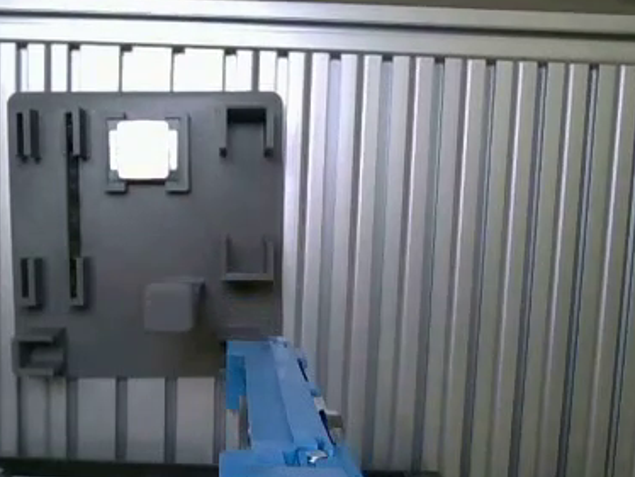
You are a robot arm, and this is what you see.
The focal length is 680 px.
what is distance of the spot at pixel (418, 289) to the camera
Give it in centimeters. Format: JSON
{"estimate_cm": 53.6}
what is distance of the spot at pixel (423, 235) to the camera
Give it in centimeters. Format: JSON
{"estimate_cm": 53.8}
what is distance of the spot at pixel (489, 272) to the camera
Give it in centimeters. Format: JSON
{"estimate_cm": 54.5}
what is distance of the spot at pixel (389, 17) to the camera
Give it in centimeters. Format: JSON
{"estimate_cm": 54.0}
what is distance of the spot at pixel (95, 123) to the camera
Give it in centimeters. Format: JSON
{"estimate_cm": 49.6}
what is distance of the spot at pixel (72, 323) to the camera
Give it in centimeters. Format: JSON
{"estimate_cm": 49.3}
